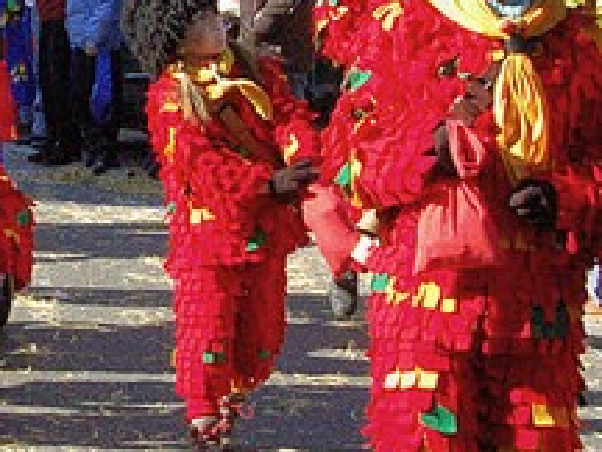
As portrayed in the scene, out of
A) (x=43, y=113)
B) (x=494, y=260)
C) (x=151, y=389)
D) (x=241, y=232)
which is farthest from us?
(x=43, y=113)

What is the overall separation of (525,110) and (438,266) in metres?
0.40

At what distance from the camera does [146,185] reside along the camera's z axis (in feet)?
50.7

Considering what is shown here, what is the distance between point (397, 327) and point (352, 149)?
49cm

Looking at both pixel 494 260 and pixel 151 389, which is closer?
pixel 494 260

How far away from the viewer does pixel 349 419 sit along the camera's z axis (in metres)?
8.33

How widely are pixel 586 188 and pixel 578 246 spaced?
136 millimetres

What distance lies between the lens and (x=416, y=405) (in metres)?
5.03

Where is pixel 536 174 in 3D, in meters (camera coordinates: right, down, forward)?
(0.53, -0.12, 4.99)

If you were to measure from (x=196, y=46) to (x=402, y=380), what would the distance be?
8.38 feet

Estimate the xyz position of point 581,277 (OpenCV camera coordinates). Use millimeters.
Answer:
(653, 120, 5160)

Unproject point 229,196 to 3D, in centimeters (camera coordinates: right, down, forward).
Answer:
(-23, -10, 721)

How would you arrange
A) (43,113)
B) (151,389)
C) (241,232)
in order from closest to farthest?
(241,232), (151,389), (43,113)

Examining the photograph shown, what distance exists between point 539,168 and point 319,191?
972 millimetres

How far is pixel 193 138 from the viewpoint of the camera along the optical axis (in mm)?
7300

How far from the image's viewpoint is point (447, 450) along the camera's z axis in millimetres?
5025

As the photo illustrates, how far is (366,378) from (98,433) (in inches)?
57.2

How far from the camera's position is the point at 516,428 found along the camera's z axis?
5.02 meters

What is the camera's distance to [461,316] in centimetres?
499

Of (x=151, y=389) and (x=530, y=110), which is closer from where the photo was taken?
(x=530, y=110)

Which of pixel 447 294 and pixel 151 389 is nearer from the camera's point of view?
pixel 447 294

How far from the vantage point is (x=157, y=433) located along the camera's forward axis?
807 cm

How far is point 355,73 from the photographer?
5830mm
